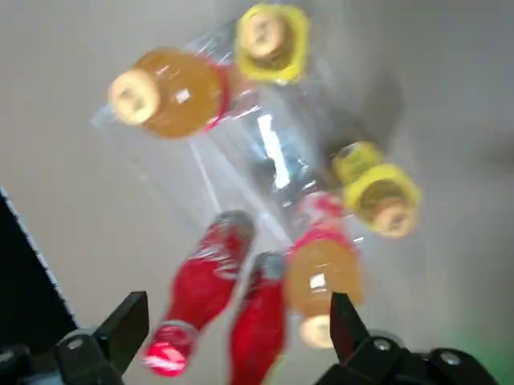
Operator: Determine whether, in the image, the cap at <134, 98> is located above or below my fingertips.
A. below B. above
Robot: B
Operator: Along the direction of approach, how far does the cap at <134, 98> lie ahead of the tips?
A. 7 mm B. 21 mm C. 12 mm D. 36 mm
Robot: D
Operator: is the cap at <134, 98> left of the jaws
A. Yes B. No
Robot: A
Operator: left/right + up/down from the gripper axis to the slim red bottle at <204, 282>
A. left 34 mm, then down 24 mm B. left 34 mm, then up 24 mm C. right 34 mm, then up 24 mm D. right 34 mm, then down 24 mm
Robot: A
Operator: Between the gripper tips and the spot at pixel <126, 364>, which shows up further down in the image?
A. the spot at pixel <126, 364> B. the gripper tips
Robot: A
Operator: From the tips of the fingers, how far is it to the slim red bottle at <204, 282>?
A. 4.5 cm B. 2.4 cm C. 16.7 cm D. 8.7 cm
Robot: D
